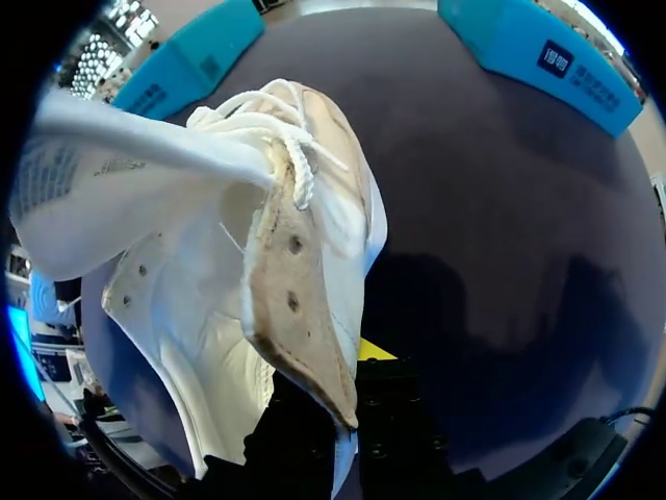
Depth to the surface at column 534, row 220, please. 13.3 centimetres.
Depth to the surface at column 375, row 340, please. 14.0 centimetres.
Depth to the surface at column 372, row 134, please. 16.8 centimetres.
